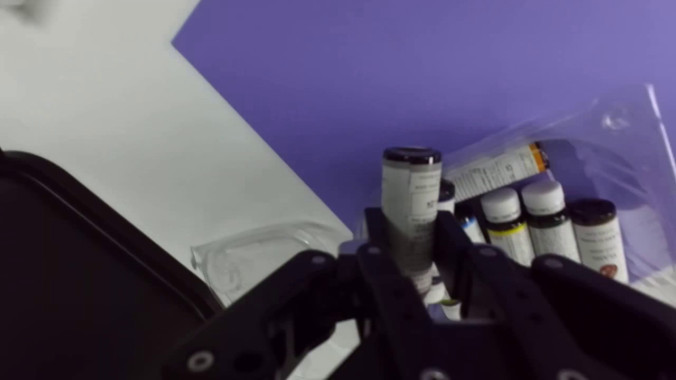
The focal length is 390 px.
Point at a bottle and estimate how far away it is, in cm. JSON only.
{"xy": [505, 226], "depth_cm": 23.6}
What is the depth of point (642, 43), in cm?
20.7
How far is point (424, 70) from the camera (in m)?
0.235
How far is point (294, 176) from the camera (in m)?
0.287
